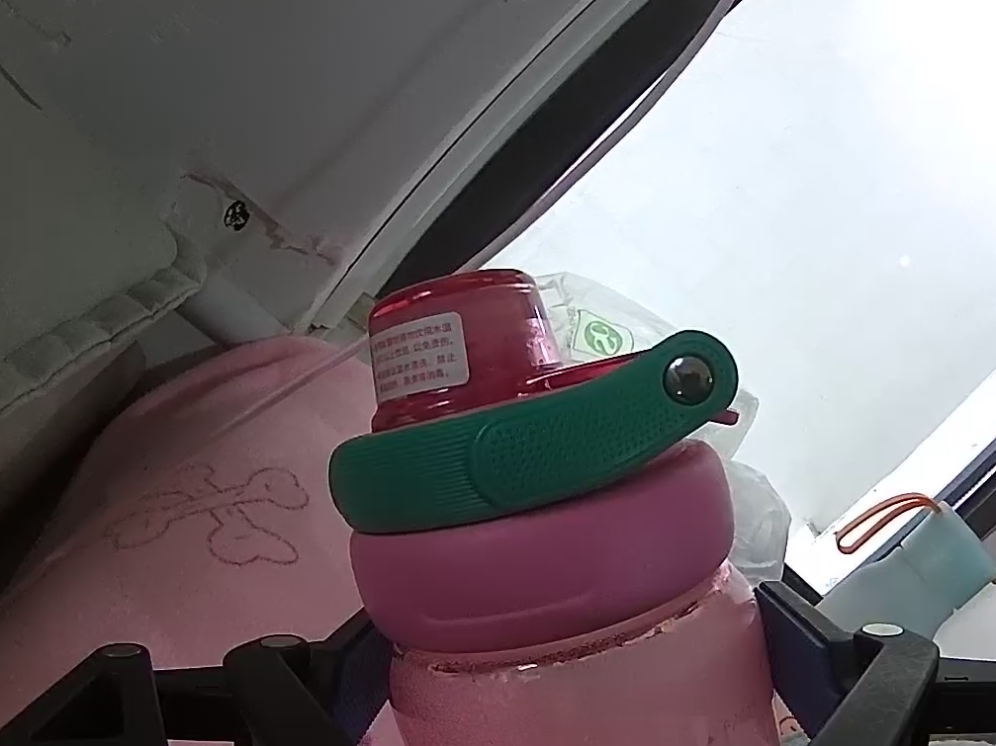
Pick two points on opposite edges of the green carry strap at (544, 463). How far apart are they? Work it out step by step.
Actual span ≈ 1.4 cm
Endpoints: (523, 398), (557, 501)
Span in pixels = √((557 - 523)² + (501 - 398)²) = 108 px
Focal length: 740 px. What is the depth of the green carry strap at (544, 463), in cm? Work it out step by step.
Distance from the camera = focal length × actual span / span in pixels = 740 × 1.4 / 108 = 9.6 cm
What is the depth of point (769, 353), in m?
0.563
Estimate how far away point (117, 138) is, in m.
0.285
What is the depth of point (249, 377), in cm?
29.2
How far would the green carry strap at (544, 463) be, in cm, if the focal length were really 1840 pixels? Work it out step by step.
Distance from the camera = focal length × actual span / span in pixels = 1840 × 1.4 / 108 = 23.9 cm
